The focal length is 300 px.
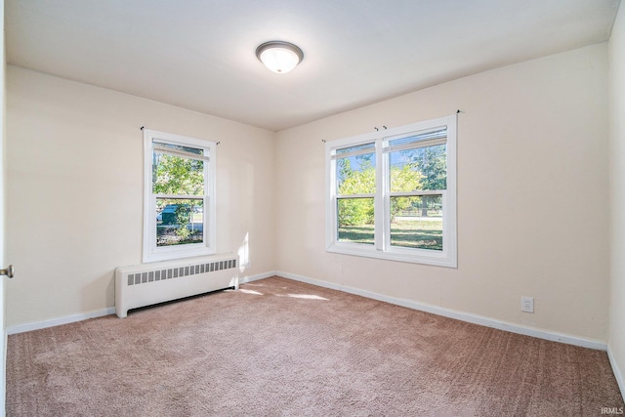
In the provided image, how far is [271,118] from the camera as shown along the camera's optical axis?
4.57m

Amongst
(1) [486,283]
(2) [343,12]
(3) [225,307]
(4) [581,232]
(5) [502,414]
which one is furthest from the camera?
(3) [225,307]

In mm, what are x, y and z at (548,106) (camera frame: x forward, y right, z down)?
(2740, 2124, -915)

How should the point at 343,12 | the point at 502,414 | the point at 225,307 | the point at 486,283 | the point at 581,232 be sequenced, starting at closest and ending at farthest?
the point at 502,414 → the point at 343,12 → the point at 581,232 → the point at 486,283 → the point at 225,307

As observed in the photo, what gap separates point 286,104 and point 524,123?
2643 mm

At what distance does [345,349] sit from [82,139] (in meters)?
3.44

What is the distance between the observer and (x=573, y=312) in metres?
2.61

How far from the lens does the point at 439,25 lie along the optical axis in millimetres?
2330

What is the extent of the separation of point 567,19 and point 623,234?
5.24 ft

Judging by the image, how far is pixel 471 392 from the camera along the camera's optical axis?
6.57 feet

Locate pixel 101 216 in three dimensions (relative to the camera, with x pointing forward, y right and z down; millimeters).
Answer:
(3396, -2361, 87)

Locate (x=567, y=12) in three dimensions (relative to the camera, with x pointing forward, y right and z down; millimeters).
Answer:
(2166, 1818, -1398)

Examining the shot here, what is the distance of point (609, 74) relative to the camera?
2.44 meters

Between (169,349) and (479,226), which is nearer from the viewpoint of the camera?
(169,349)

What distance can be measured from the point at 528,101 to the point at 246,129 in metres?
3.70

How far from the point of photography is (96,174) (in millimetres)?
3361

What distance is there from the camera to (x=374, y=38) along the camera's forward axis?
8.20 ft

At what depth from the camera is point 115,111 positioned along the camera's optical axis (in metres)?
3.50

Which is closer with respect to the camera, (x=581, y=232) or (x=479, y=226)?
(x=581, y=232)

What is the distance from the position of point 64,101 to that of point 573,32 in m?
4.71

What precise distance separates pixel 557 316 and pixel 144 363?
3.48m

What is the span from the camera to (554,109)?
271 cm

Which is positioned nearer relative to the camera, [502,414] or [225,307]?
[502,414]
